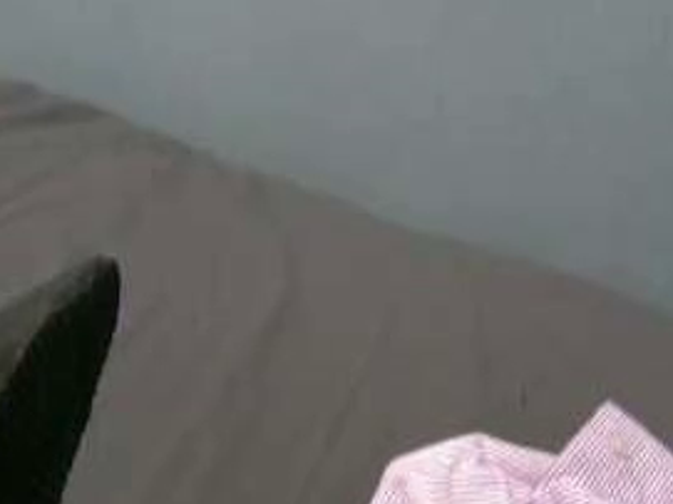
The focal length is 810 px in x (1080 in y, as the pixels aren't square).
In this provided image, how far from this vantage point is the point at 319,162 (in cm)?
75.9

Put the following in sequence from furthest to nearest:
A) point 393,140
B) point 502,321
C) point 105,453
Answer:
point 393,140
point 502,321
point 105,453

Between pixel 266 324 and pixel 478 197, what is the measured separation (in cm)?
29.0

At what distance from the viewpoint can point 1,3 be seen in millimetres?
799

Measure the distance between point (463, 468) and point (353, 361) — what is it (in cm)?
16.3

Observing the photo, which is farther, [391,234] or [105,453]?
[391,234]

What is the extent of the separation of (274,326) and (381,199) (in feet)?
0.897

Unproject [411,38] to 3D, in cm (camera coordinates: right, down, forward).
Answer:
(6.5, -13.8, 70.2)

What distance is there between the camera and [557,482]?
0.299m

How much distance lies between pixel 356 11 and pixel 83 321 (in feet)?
2.029

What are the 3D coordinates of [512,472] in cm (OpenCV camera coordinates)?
(7.3, 6.8, 32.8)

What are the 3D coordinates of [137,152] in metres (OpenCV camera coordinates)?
(-0.166, -0.062, 0.685)

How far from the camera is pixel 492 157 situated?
70.7 cm

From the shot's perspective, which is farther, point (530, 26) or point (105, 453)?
point (530, 26)

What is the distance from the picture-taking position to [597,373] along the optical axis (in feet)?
1.650

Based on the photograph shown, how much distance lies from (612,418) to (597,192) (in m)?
0.323

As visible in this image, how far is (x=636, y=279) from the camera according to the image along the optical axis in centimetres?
69.5

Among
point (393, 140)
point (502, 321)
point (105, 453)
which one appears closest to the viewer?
point (105, 453)

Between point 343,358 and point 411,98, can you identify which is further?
point 411,98

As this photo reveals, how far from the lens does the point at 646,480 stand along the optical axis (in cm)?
37.5

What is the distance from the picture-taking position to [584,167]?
0.685 metres

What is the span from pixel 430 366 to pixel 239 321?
11.8 centimetres

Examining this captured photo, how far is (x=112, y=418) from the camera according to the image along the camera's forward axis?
1.344 feet
